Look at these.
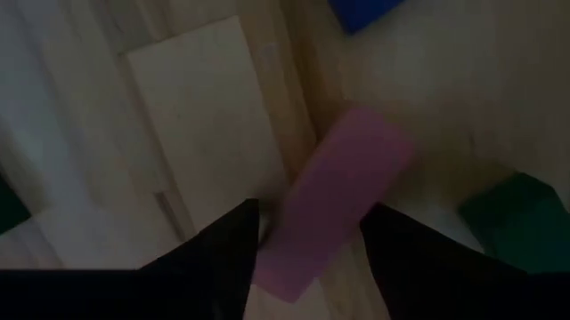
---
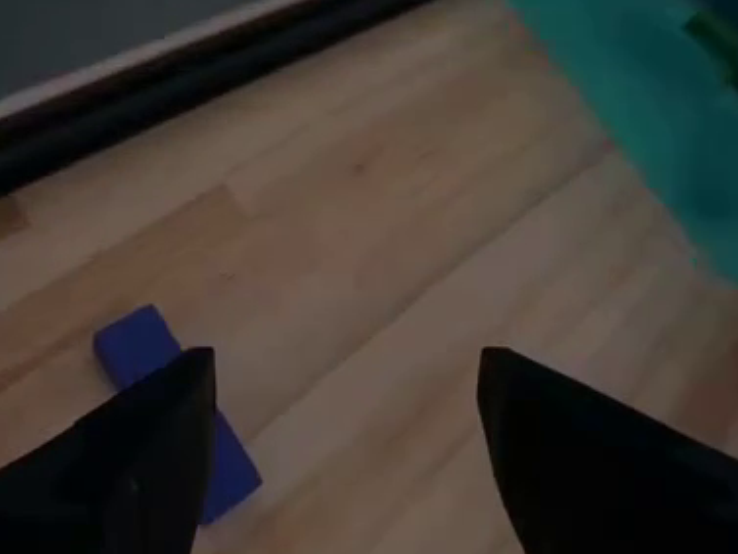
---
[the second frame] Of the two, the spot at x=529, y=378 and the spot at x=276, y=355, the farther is the spot at x=276, y=355.
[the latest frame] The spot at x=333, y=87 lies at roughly 13 inches from the camera.
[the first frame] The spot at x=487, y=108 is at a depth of 3 inches.
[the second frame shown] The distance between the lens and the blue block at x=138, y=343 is 8 inches.
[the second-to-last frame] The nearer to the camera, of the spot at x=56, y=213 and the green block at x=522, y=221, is the green block at x=522, y=221.
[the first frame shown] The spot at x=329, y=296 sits 4 inches from the camera.
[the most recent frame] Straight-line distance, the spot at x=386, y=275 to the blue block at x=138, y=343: 5 inches.
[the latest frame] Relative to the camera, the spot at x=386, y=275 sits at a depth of 11 inches.
